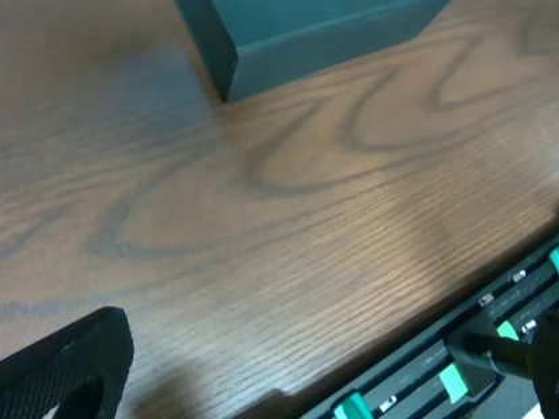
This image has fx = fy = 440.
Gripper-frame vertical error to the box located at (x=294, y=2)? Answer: Up by 0.049 meters
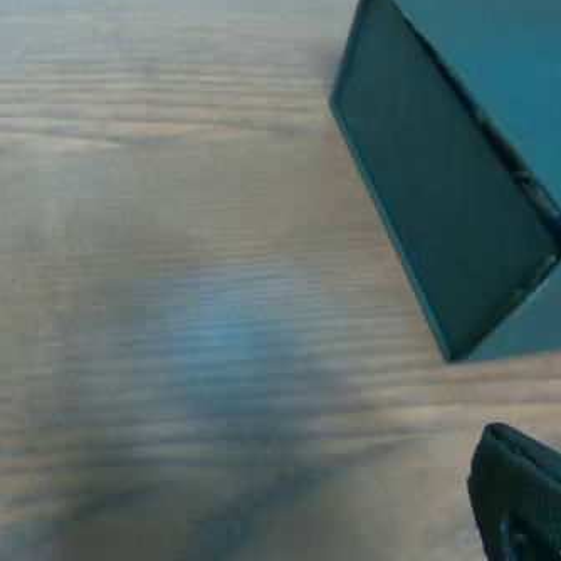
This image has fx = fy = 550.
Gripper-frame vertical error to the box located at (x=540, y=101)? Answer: Up by 0.036 meters
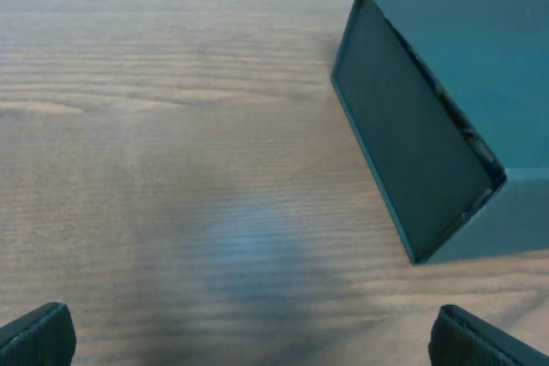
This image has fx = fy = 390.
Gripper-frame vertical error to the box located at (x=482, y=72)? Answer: Up by 0.036 meters
